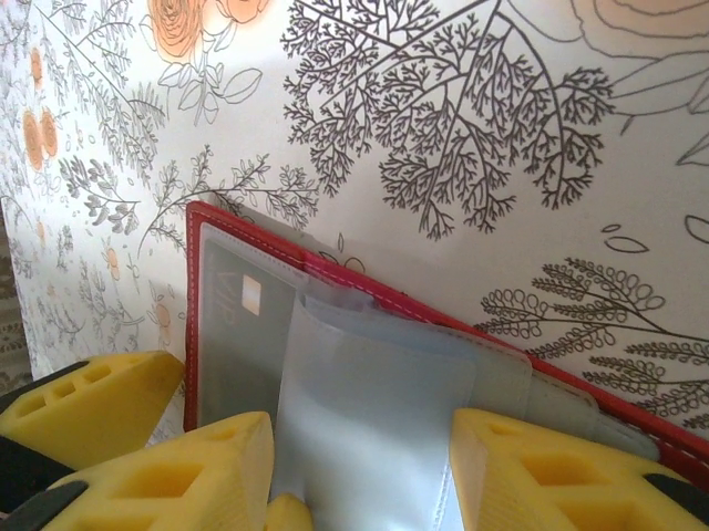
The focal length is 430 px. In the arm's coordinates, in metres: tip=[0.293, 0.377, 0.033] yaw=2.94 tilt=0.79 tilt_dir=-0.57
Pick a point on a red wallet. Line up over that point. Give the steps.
Red wallet: pixel (682, 450)
Where the gripper would land: (387, 414)
Gap right in the picture ≈ 0.053 m
Gap up in the picture ≈ 0.009 m, after correcting for the viewing angle (in raw pixels, the point is below the landing spot)
Picture right, in the arm's axes = (cos(yaw), sin(yaw)) = (cos(2.94), sin(2.94)) = (-0.980, 0.200)
Picture up, in the arm's axes = (-sin(yaw), cos(yaw)) = (-0.200, -0.980)
Move = gap right · picture right + gap up · picture up = 0.053 · (-0.980, 0.200) + 0.009 · (-0.200, -0.980) = (-0.054, 0.002) m
New position = tip + move = (0.293, 0.377) + (-0.054, 0.002) = (0.239, 0.379) m
Length of the move = √((-0.054)² + 0.002²) = 0.054 m
Already lined up (within 0.02 m)? 0.054 ≥ 0.02, so no
